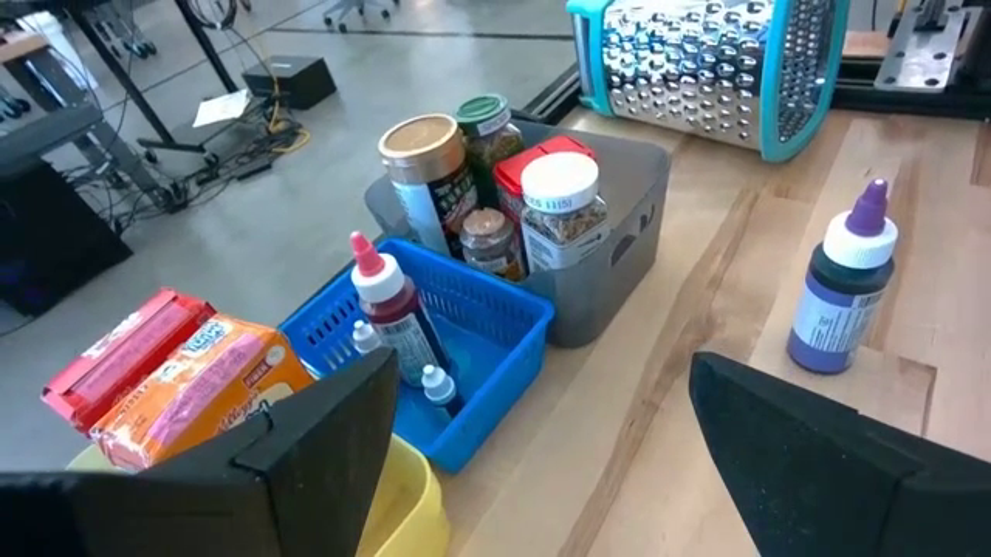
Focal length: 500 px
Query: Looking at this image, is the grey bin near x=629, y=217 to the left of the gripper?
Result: no
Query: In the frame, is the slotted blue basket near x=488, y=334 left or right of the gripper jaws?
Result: left
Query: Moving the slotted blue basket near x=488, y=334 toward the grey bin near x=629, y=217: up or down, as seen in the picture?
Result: up
